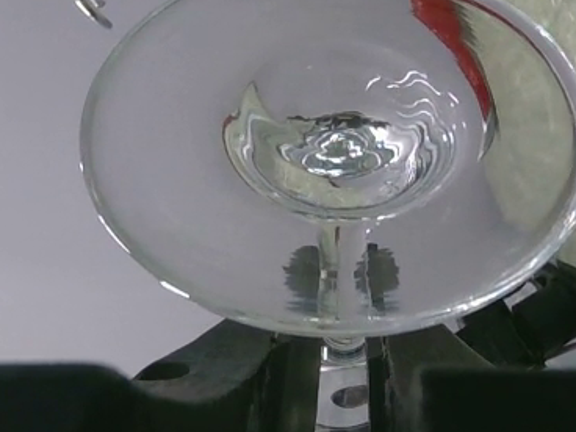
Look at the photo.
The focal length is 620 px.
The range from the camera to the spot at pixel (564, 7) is 35.1 cm.
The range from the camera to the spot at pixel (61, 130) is 91.4 cm.
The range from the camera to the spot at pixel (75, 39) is 89.7 cm.
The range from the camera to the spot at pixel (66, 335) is 95.3 cm.
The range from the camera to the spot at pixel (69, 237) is 93.4 cm.
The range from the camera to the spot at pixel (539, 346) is 61.0 cm.
